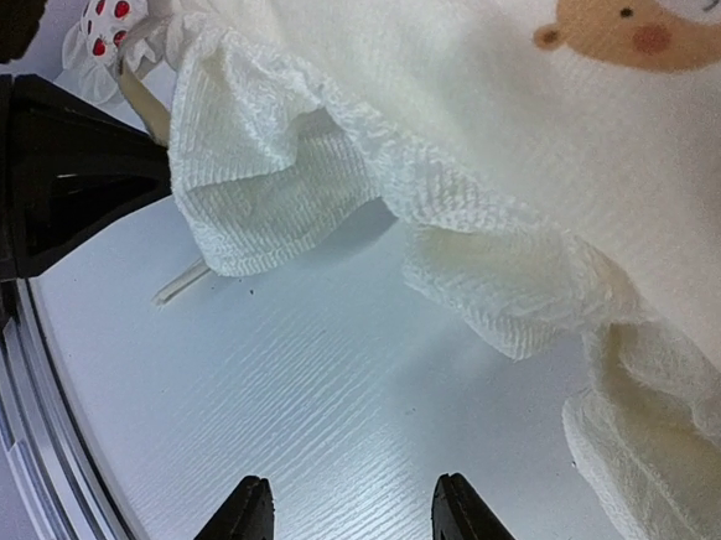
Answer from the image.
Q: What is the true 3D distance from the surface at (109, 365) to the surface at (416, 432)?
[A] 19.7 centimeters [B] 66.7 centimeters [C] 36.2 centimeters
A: [A]
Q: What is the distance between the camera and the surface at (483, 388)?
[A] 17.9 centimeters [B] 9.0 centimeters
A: [A]
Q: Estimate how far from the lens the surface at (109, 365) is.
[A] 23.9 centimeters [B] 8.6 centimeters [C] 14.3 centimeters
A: [A]
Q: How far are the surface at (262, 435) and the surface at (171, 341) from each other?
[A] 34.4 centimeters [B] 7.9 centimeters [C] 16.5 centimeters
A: [B]
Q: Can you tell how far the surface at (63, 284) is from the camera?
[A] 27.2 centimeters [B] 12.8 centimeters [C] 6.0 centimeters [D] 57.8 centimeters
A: [A]
